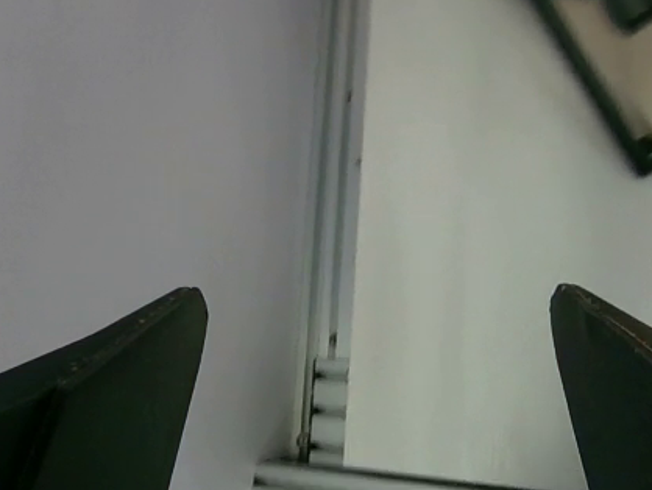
1. Work out how far pixel [255, 267] is from the camera's viewpoint. (Unit: inches) Digits only.
21.4
2. Work out how far pixel [223, 237] is from the camera's viewpoint. (Unit: inches) Digits only.
20.1
3. Work out how far pixel [417, 77] is from the camera's viewpoint. (Unit: inches) Digits only.
21.1
4. Work out how far pixel [63, 453] is from the camera's viewpoint. (Unit: inches) Digits only.
3.5
